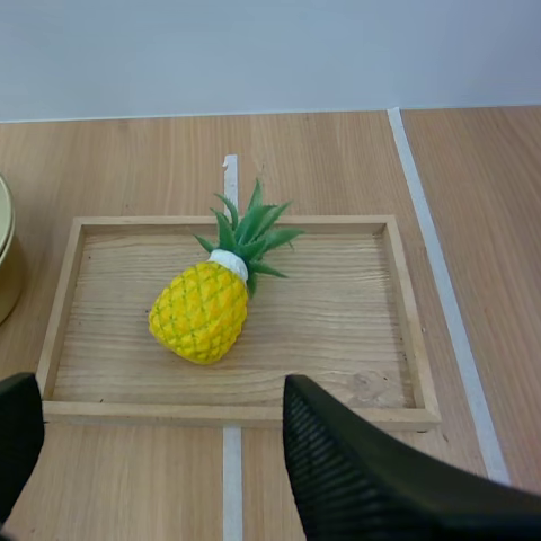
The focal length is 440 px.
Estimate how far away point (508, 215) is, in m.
0.366
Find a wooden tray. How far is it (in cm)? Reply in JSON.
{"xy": [337, 324], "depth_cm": 31.8}
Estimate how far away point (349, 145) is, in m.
0.418
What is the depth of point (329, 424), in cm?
8.5
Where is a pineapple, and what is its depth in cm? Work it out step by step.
Pixel: (197, 318)
Opposite edges: (181, 355), (267, 205)
Span in pixels = sqrt((267 - 181)^2 + (355 - 205)^2) = 173 px
True span: about 11.5 cm
Distance = focal length * true span / span in pixels = 440 * 11.5 / 173 = 29.2 cm
